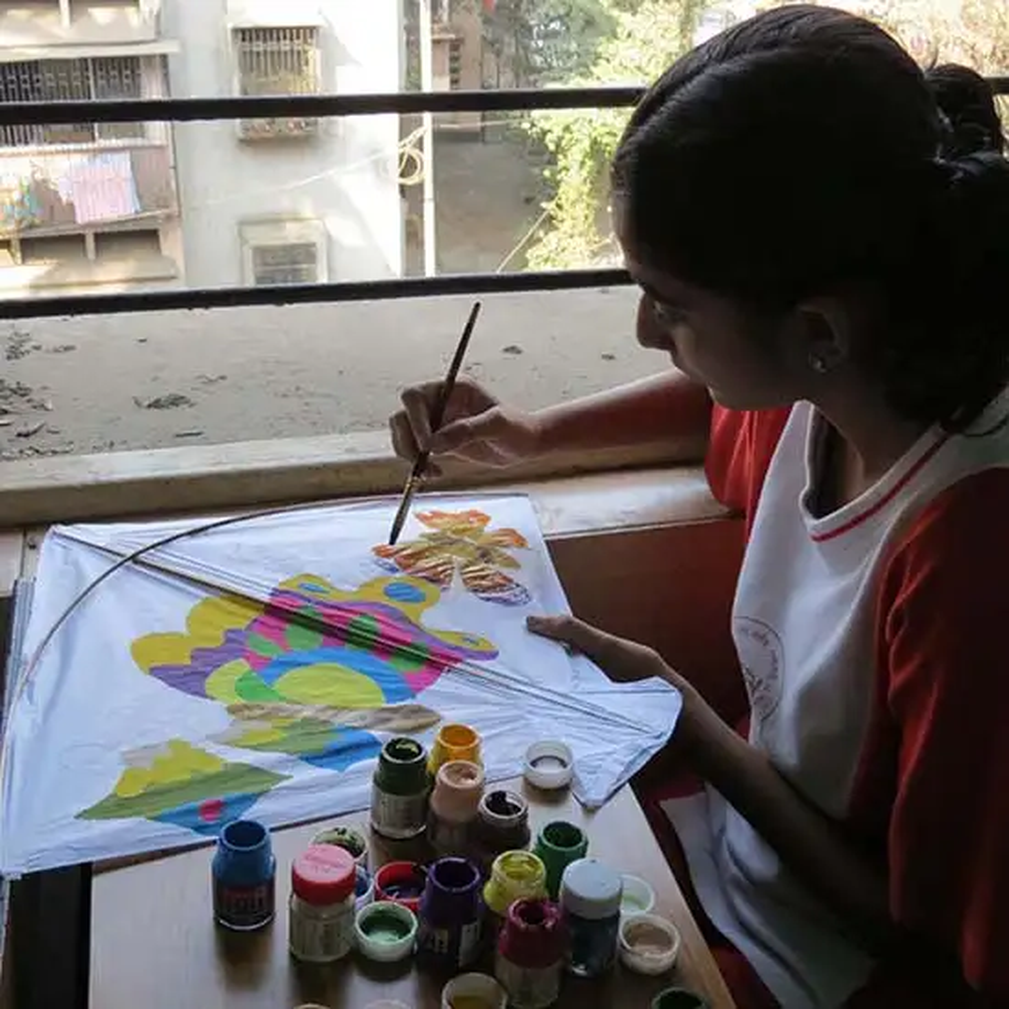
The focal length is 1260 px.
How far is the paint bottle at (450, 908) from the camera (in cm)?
66.2
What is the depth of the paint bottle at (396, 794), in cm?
73.6
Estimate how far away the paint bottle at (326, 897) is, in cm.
65.9
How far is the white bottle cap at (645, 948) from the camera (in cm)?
68.0
